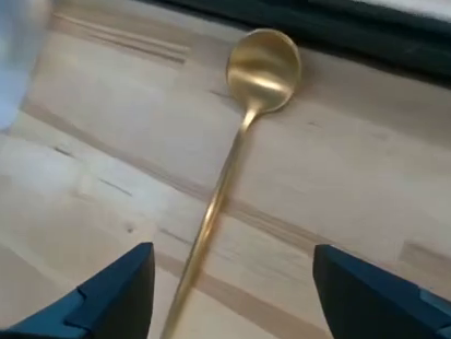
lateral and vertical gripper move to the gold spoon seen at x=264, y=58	2 cm right; 6 cm up
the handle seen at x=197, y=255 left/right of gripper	left
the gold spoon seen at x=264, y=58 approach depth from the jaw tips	9 cm
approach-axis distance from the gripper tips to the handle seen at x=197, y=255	8 cm
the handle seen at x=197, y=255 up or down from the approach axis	down
